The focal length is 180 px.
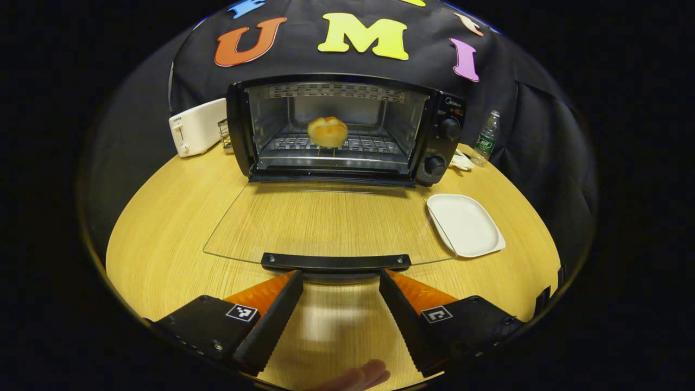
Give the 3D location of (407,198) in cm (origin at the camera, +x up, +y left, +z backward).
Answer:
(0.1, -9.7, -26.0)

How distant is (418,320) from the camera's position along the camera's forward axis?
6.3 centimetres

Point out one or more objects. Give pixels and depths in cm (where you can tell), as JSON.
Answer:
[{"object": "oven", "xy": [434, 135], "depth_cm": 20.0}, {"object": "bench", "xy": [163, 216]}]

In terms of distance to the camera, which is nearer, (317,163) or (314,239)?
(314,239)

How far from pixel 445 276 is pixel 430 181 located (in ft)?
0.56

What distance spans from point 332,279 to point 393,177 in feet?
0.62

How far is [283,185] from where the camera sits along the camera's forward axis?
0.865ft

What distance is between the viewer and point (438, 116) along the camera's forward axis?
17.8 centimetres

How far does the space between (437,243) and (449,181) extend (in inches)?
7.35

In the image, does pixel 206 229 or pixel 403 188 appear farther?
pixel 403 188

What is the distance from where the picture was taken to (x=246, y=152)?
214mm

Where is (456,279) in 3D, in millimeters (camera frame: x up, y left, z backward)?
(-108, -130, -152)

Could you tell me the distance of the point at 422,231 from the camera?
211 mm

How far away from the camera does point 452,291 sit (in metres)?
0.14

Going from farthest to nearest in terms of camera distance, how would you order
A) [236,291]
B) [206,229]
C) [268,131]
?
[268,131] > [206,229] > [236,291]

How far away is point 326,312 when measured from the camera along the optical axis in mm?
127

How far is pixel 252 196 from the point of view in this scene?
240 mm

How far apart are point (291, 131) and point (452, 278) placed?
1.375ft
